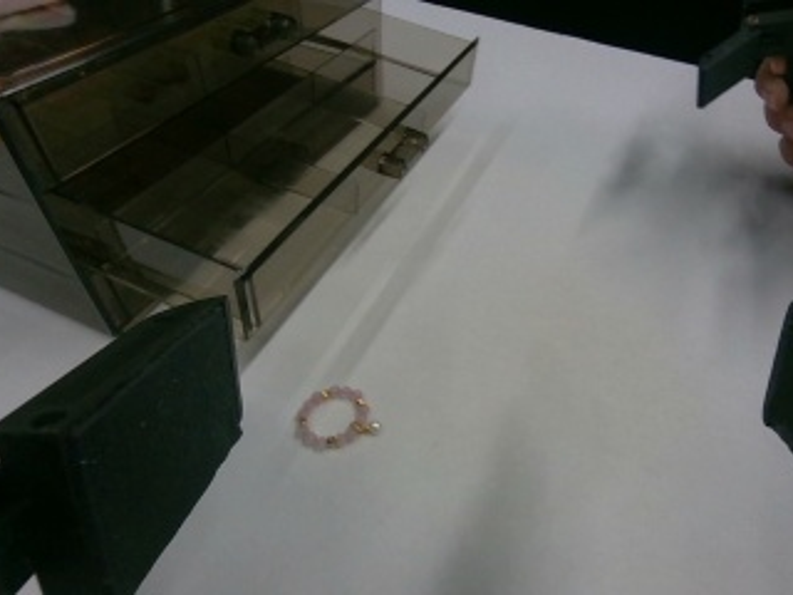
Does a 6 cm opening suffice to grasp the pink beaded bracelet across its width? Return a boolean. true
